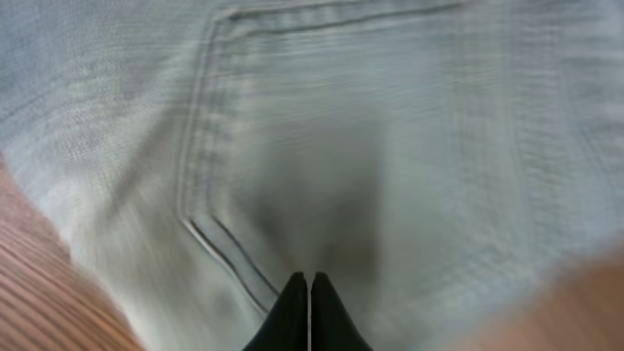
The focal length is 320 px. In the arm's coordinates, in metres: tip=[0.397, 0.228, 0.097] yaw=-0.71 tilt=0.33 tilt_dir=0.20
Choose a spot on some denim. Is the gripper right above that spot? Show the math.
Denim: at (373, 141)
Going straight down, the gripper lands at: (275, 194)
Error right in the picture ≈ 0.065 m
Error up in the picture ≈ 0.033 m
Picture right, in the arm's axes = (cos(yaw), sin(yaw)) = (cos(-0.71), sin(-0.71)) = (0.758, -0.652)
Picture up, in the arm's axes = (-sin(yaw), cos(yaw)) = (0.652, 0.758)
Move = error right × picture right + error up × picture up = 0.065 × (0.758, -0.652) + 0.033 × (0.652, 0.758) = (0.071, -0.017) m
Target = tip + move = (0.397, 0.228) + (0.071, -0.017) = (0.468, 0.211) m
Length of the move = √(0.071² + (-0.017)²) = 0.073 m
Lined up (within 0.02 m)? 0.073 ≥ 0.02, so no
